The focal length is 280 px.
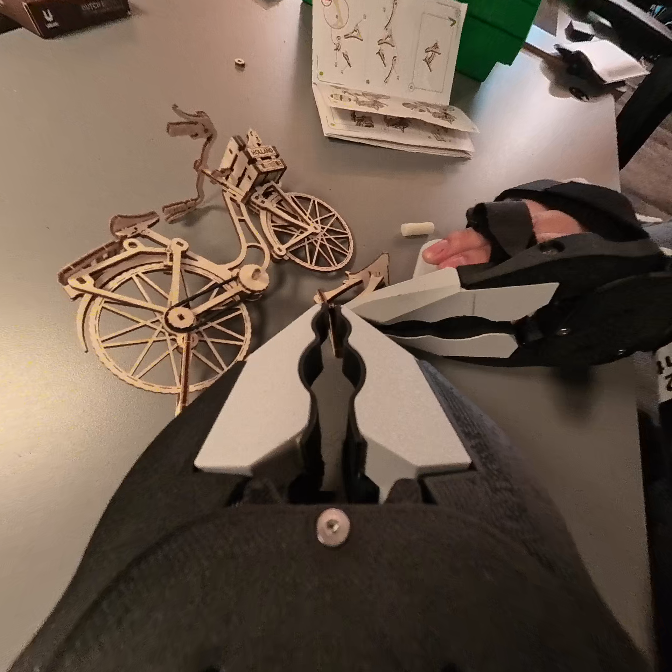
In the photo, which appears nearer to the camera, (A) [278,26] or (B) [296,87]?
(B) [296,87]

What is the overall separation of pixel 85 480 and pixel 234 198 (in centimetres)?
16.6

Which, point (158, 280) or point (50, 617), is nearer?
point (50, 617)

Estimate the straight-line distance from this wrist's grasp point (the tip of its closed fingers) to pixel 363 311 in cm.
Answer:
1.6

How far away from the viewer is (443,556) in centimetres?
4.7

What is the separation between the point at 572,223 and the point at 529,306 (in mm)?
53

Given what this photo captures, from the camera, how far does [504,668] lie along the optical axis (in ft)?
0.121

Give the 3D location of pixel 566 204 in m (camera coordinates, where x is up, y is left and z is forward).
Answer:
(0.071, -0.124, 0.152)

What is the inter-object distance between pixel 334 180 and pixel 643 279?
21.1 centimetres

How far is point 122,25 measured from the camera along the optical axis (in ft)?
0.877

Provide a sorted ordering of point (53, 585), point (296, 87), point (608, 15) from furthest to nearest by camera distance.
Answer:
point (608, 15) → point (296, 87) → point (53, 585)

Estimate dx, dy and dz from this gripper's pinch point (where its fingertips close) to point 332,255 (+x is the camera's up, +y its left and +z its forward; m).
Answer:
(0.042, 0.003, 0.047)

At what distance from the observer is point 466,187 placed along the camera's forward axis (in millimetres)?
279

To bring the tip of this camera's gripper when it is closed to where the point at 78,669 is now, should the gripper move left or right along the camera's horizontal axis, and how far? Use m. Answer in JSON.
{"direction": "left", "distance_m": 0.033}

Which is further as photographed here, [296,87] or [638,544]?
[296,87]

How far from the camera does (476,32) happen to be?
1.112 feet

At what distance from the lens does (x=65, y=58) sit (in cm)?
23.3

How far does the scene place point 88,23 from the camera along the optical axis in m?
0.254

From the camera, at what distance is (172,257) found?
14.2cm

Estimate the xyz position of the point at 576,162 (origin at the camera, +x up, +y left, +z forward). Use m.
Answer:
(0.215, -0.298, 0.349)

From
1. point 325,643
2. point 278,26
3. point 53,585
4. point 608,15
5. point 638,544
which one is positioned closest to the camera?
point 325,643

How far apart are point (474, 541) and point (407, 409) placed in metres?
0.033

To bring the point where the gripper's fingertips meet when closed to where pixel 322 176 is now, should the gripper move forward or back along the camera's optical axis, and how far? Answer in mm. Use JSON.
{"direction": "forward", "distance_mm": 89}

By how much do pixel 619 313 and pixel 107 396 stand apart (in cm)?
25.1

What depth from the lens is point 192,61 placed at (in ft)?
0.879

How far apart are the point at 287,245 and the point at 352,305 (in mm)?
60

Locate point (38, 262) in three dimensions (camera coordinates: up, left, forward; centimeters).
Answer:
(4.2, 17.0, 16.1)
